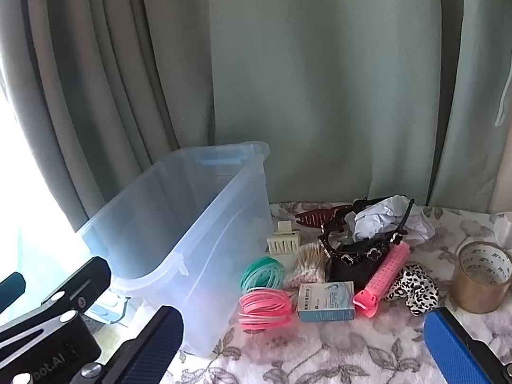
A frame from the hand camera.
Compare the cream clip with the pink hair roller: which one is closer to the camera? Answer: The pink hair roller
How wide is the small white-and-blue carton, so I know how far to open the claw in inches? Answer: 2.6 in
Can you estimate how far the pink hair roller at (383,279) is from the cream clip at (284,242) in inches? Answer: 6.3 in
